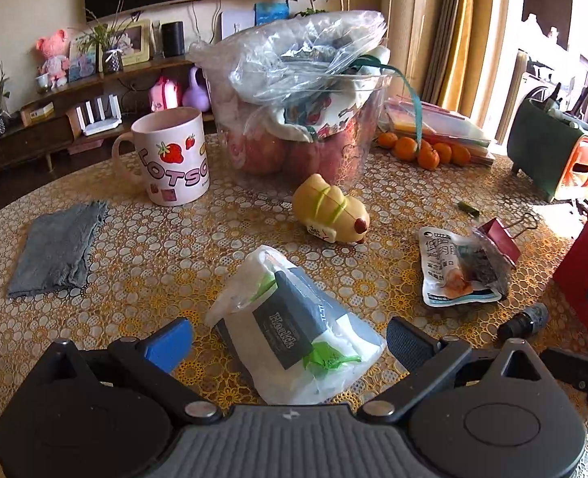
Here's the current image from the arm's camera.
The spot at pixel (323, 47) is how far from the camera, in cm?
28.2

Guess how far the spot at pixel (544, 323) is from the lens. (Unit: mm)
194

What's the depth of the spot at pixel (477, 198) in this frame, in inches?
14.5

